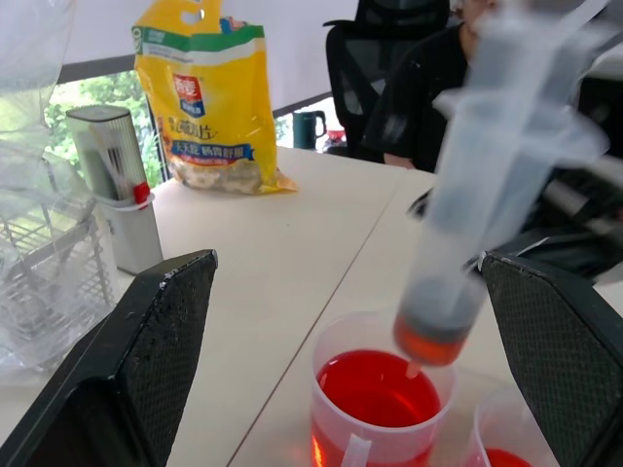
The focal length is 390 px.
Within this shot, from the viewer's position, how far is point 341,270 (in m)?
0.47

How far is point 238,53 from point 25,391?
17.50 inches

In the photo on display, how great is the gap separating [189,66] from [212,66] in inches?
1.30

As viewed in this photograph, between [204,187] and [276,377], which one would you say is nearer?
[276,377]

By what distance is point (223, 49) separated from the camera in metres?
0.50

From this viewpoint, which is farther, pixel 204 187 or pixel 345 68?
pixel 345 68

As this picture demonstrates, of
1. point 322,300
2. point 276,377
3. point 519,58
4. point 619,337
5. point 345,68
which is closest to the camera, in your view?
point 619,337

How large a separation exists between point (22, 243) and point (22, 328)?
6.0 cm

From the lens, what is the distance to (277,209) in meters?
0.59

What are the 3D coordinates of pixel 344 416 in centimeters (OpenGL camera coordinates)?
(1.9, -9.9, -21.1)

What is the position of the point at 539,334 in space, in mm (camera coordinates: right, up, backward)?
(46, -19, -76)

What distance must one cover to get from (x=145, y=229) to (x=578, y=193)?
1.318ft

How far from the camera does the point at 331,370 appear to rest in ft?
0.88

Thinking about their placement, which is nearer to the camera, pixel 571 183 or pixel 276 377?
pixel 571 183

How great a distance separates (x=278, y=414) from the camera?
31.3cm

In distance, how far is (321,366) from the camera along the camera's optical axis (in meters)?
0.27

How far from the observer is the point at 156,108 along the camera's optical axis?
567 millimetres

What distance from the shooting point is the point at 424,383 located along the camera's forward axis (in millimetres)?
259

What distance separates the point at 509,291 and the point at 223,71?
50.9cm

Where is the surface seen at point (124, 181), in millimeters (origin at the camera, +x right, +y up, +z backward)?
(-193, 58, -397)

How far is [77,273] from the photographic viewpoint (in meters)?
0.29

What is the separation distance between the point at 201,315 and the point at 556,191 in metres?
0.14

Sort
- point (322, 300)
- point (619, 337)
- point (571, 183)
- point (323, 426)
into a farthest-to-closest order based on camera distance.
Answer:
point (322, 300)
point (323, 426)
point (571, 183)
point (619, 337)
